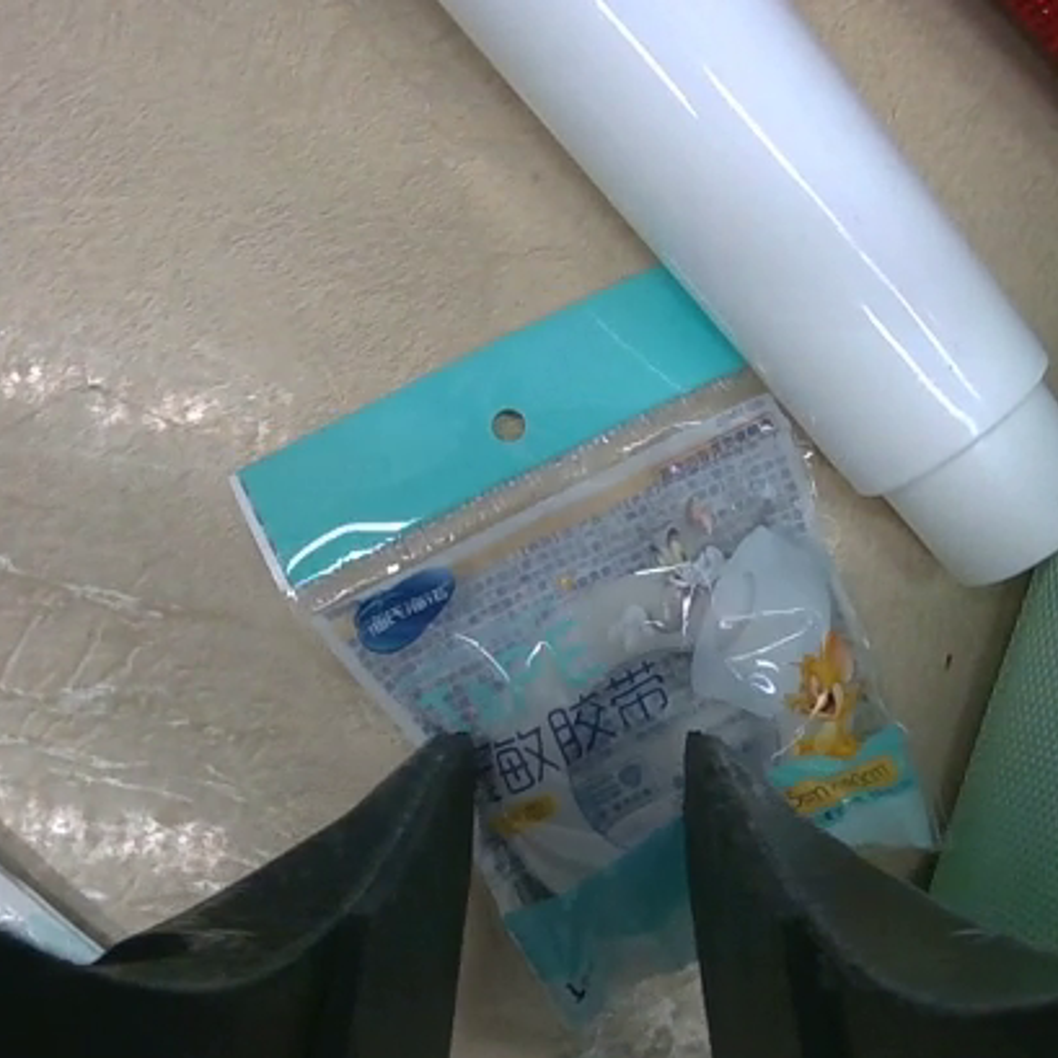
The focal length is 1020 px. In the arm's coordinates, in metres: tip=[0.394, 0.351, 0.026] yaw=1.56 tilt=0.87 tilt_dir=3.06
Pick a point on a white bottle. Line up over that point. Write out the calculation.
White bottle: at (707, 115)
Where the gripper would land: (577, 758)
Error right in the picture ≈ 0.014 m
Error up in the picture ≈ 0.081 m
Picture right, in the arm's axes = (cos(yaw), sin(yaw)) = (cos(1.56), sin(1.56)) = (0.011, 1.000)
Picture up, in the arm's axes = (-sin(yaw), cos(yaw)) = (-1.000, 0.011)
Move = error right * picture right + error up * picture up = 0.014 * (0.011, 1.000) + 0.081 * (-1.000, 0.011) = (-0.081, 0.015) m
Target = tip + move = (0.394, 0.351) + (-0.081, 0.015) = (0.313, 0.366) m
Length of the move = sqrt((-0.081)^2 + 0.015^2) = 0.082 m
Lined up before moving (within 0.02 m)? 0.082 >= 0.02, so no
